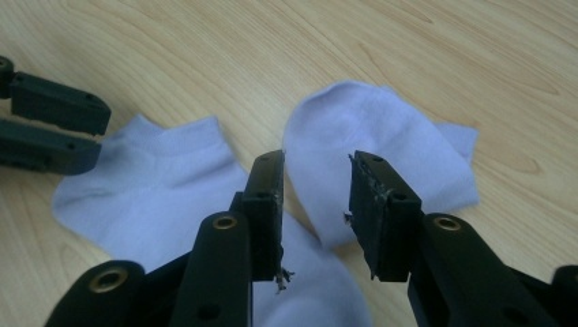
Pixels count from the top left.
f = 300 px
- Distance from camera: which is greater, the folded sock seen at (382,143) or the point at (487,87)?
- The farther one is the point at (487,87).
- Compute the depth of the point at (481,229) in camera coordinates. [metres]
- Around 0.161 m.
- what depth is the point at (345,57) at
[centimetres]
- The depth is 21.3 cm.
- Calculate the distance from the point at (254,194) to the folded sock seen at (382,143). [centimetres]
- About 10.7 cm, straight-line.
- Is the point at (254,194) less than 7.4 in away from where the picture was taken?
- Yes.
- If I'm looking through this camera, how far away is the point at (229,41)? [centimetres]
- Depth: 21.9 cm.
